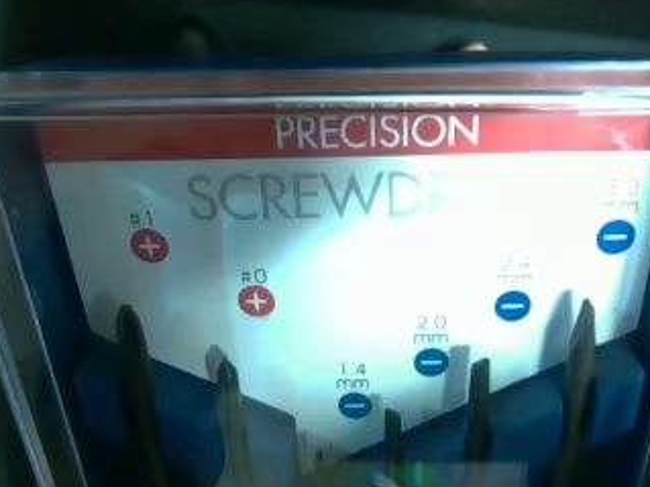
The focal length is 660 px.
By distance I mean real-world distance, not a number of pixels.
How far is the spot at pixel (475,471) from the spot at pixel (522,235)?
About 2.8 cm
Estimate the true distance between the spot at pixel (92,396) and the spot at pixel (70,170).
About 2.5 cm
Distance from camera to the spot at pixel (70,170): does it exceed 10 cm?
No
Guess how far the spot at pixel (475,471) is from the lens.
About 7.4 cm
